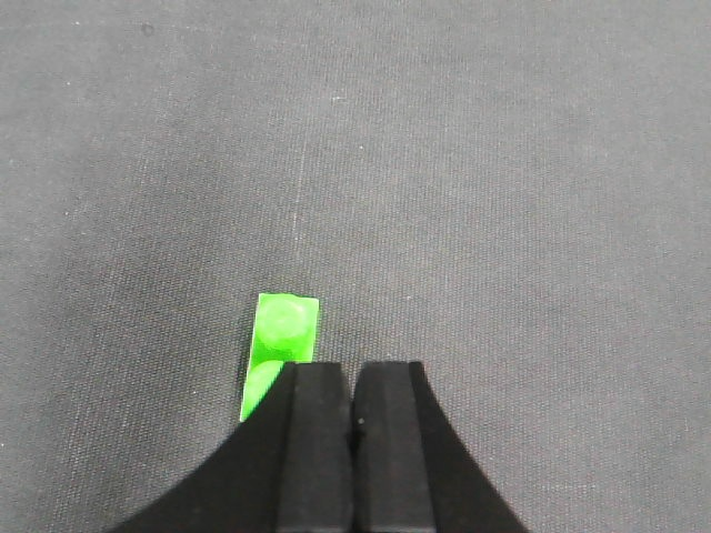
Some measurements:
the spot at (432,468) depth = 8.0 centimetres
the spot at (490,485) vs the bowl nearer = no bowl in this image
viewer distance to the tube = not in the image
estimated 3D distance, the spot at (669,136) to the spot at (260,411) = 35.2 centimetres
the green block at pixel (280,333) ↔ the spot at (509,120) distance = 20.4 centimetres
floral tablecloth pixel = not visible
